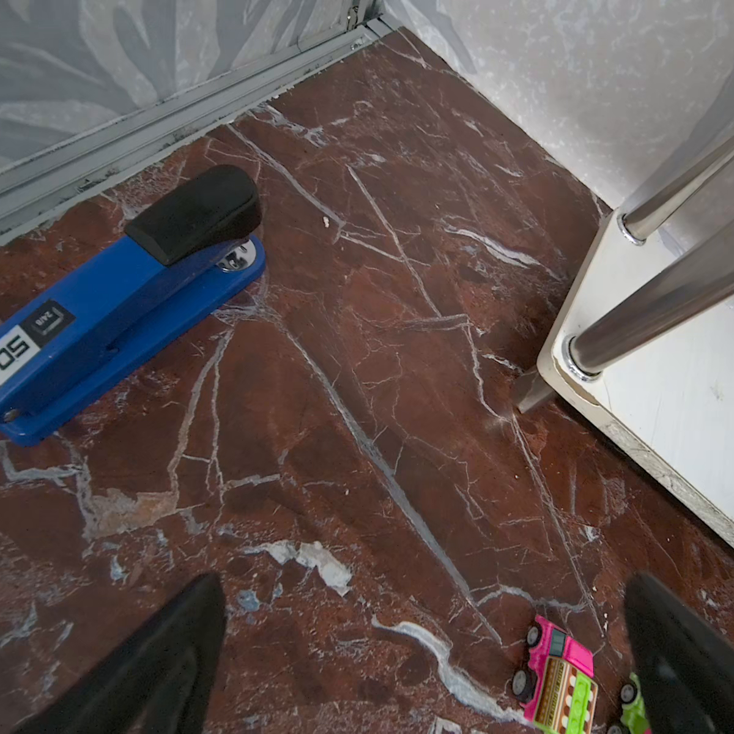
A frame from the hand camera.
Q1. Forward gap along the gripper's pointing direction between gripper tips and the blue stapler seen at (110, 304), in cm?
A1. 11.0

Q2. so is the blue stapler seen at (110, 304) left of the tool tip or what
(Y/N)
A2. Y

